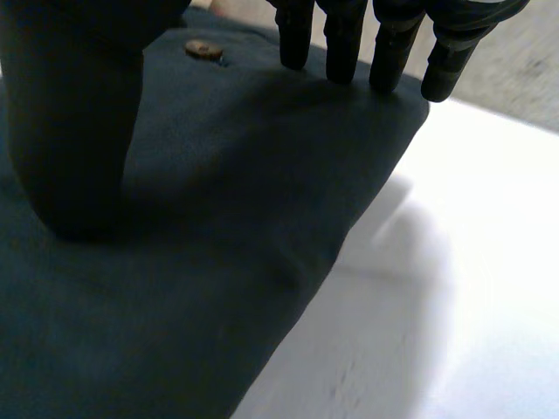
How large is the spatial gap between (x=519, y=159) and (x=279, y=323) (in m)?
0.360

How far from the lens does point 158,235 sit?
0.339 feet

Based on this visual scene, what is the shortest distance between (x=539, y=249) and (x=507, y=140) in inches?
9.86

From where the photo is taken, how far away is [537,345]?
141 millimetres

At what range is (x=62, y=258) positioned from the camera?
0.096 m

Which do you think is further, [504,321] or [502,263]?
[502,263]

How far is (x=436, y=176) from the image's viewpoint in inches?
10.45

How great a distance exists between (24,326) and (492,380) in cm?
14.9

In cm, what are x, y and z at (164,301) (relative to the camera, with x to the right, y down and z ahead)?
(-2.9, 2.4, 8.8)

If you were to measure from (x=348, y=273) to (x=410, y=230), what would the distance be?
0.200 ft

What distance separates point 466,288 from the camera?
0.163 meters

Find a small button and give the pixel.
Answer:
(203, 49)

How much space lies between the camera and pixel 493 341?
0.139 metres

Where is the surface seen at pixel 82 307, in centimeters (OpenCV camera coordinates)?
(-4.9, 2.6, 8.7)

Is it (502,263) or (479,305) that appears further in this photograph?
(502,263)

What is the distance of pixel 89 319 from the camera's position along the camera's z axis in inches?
3.33

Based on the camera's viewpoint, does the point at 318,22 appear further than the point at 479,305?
Yes

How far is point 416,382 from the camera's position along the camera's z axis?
118 millimetres
